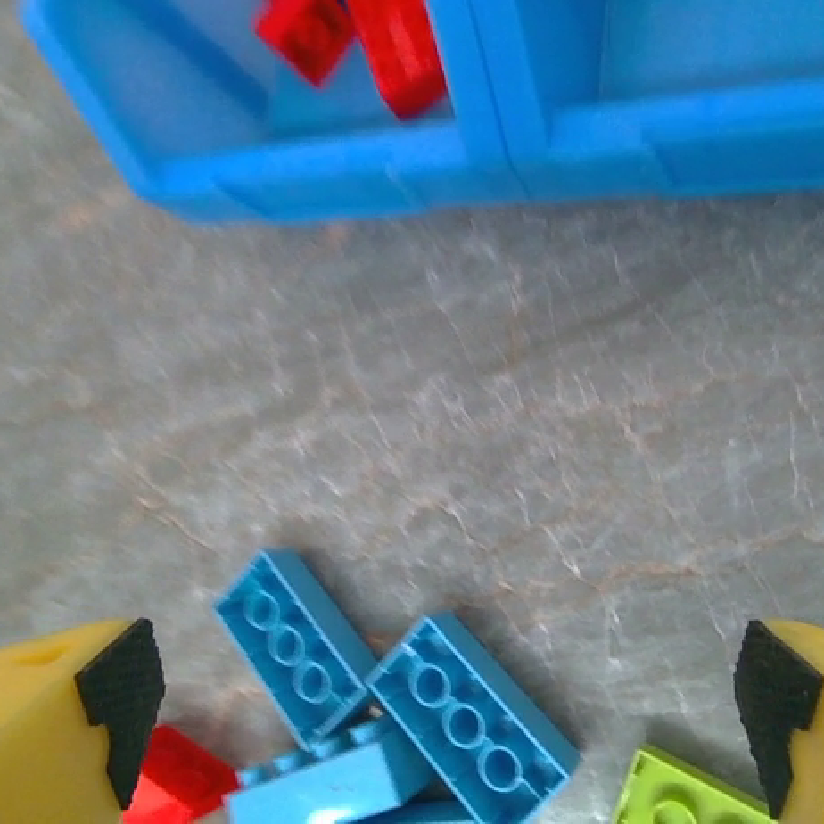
Question: Pulling a string tight with the light blue brick at (295,639) as the anchor and the lime green brick at (685,796) as the far end, which way does it stretch in the image, left or right?
[a] right
[b] left
Answer: a

Question: In pixel coordinates where y counts downward from the top row, which of the lime green brick at (685,796) or the light blue brick at (295,639) has the larger y value?
[a] the light blue brick
[b] the lime green brick
Answer: b

Question: If something were placed exactly halfway between the light blue brick at (295,639) and the lime green brick at (685,796), would it appear to the right of the light blue brick at (295,639)?
[a] no
[b] yes
Answer: b

Question: When handing tools across in bottom-to-top image order, which of the lime green brick at (685,796) or the light blue brick at (295,639) passes over first?
[a] the light blue brick
[b] the lime green brick
Answer: b

